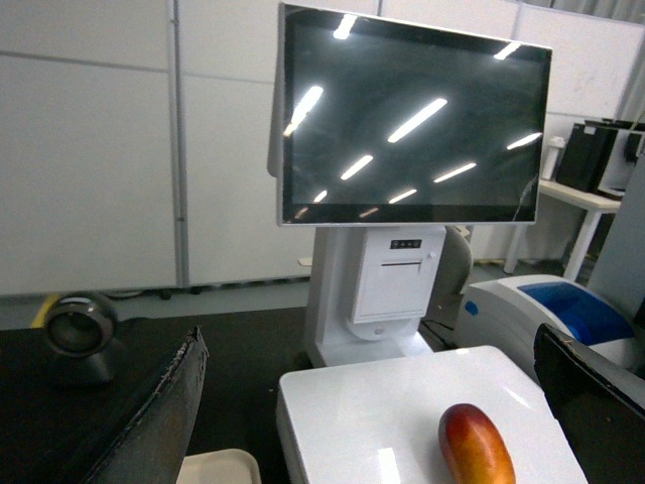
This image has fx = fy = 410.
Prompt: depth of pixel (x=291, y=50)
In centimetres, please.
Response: I'd say 43.2 centimetres.

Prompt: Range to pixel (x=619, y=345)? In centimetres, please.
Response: Around 60.5 centimetres.

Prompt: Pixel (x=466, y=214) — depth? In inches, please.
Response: Maybe 21.4 inches.

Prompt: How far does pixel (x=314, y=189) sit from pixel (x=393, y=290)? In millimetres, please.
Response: Estimated: 202 millimetres.

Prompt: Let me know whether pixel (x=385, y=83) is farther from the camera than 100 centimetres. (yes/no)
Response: No.

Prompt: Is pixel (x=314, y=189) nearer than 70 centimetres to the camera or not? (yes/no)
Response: Yes.

